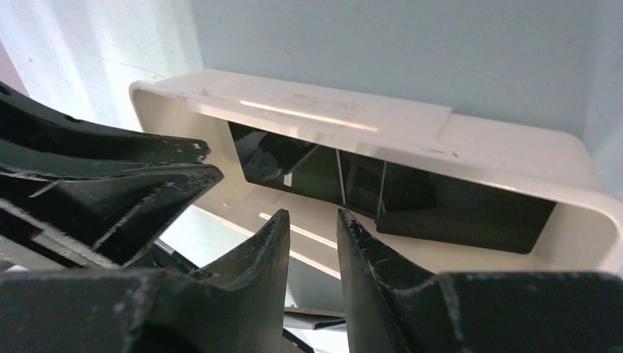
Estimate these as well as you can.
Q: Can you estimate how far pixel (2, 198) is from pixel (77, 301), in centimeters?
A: 14.8 centimeters
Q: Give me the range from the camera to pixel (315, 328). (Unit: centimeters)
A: 29.8 centimeters
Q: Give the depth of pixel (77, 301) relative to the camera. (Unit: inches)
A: 1.3 inches
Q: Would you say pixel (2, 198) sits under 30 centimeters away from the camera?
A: yes
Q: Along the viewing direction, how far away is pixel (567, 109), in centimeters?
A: 13.8 centimeters
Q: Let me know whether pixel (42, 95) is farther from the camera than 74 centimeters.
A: no
